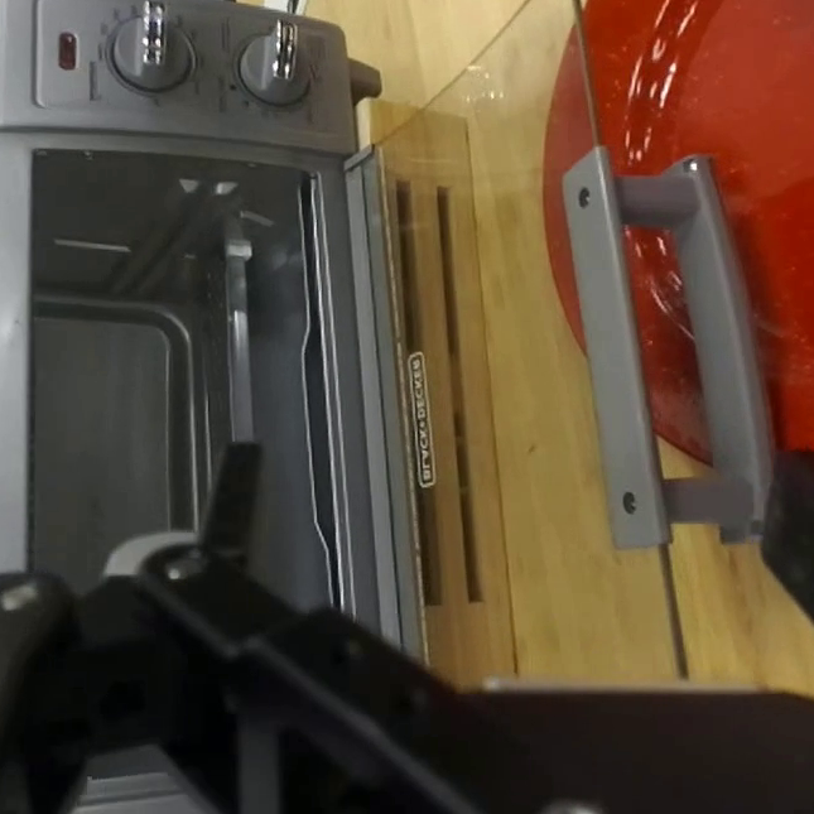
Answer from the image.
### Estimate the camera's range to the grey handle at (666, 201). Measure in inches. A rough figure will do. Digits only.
13

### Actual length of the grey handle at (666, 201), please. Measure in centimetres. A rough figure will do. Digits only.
12

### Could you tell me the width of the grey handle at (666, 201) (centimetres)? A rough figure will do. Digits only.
5

